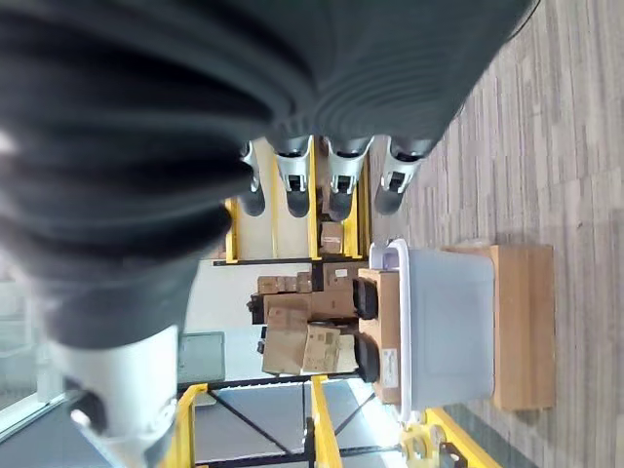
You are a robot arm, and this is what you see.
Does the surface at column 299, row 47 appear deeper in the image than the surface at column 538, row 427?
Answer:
Nope.
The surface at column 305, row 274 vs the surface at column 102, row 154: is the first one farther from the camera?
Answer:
Yep.
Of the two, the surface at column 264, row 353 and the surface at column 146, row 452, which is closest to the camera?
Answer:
The surface at column 146, row 452.
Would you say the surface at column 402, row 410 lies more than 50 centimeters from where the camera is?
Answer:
Yep.
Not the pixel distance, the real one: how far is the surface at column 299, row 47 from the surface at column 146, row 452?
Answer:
13.5 centimeters.
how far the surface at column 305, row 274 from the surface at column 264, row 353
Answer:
78.9 centimeters.
